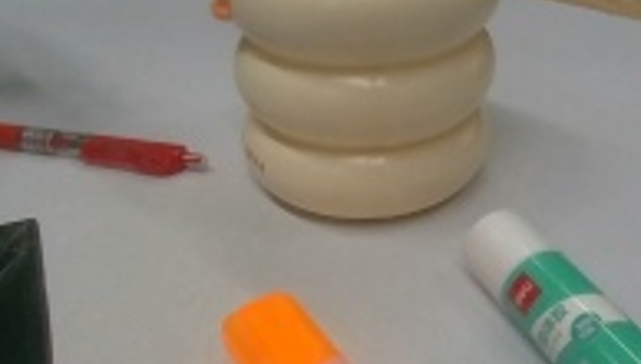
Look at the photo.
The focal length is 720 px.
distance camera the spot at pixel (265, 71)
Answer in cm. 26
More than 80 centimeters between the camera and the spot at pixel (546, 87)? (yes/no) No.
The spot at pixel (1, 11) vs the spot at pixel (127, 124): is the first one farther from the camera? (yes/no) Yes.
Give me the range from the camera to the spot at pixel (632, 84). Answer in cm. 37
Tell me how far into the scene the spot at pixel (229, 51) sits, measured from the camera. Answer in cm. 44
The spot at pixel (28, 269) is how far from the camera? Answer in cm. 8
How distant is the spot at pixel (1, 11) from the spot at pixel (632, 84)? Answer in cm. 43
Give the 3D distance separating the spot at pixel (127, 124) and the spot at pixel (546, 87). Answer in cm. 22
